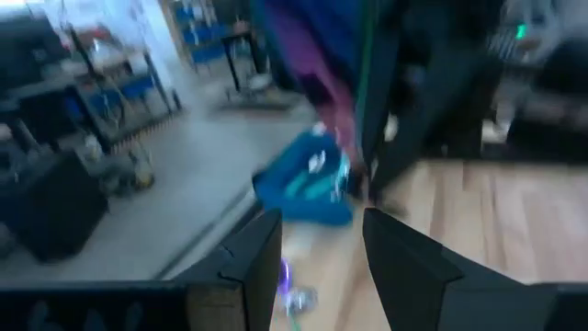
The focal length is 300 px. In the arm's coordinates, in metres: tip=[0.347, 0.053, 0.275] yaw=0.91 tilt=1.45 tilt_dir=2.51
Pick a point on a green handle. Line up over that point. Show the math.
Green handle: at (365, 66)
Spot straight below the gripper: below the picture
Offset right in the picture ≈ 0.030 m
Offset up in the picture ≈ 0.065 m
Picture right, in the arm's axes = (cos(yaw), sin(yaw)) = (cos(0.91), sin(0.91)) = (0.614, 0.790)
Picture up, in the arm's axes = (-sin(yaw), cos(yaw)) = (-0.790, 0.614)
Move = offset right × picture right + offset up × picture up = 0.030 × (0.614, 0.790) + 0.065 × (-0.790, 0.614) = (-0.033, 0.064) m
Goal = tip + move = (0.347, 0.053) + (-0.033, 0.064) = (0.314, 0.117) m
Length of the move = √((-0.033)² + 0.064²) = 0.072 m
Lined up before moving (within 0.02 m)? 0.072 ≥ 0.02, so no
